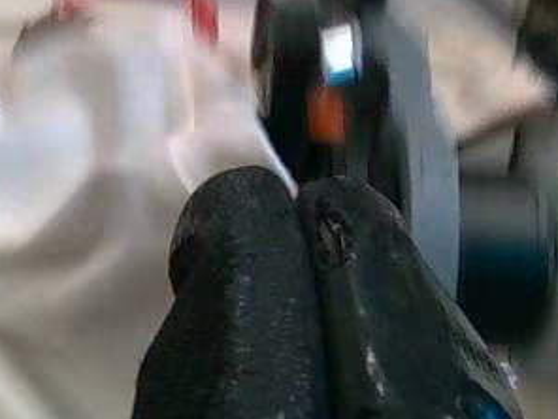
Operator: Checking: how far is the point at (281,287) from my camera right now?
[A] 0.033 meters [B] 0.048 meters [C] 0.023 meters [D] 0.070 meters
Robot: D
Operator: The point at (419,172) and the point at (393,365): distance?
[A] 0.162 meters [B] 0.028 meters [C] 0.090 meters [D] 0.050 meters
Robot: C
Operator: Roughly how much farther back than the point at (413,287) is the point at (434,150)?
[A] 0.082 meters [B] 0.123 meters
Robot: A
Operator: Tell me the distance from the viewpoint to the point at (368,289).
[A] 0.069 meters [B] 0.132 meters
Robot: A
Operator: So how far away from us is the point at (419,172) in this picture?
[A] 0.216 meters [B] 0.148 meters
Robot: B
Operator: Please tell me the depth of the point at (393,365) as seen from the camera.
[A] 0.062 meters [B] 0.120 meters [C] 0.229 meters
Robot: A
Operator: I want to know how far the point at (396,365) is from the camera.
[A] 0.062 meters [B] 0.116 meters
Robot: A
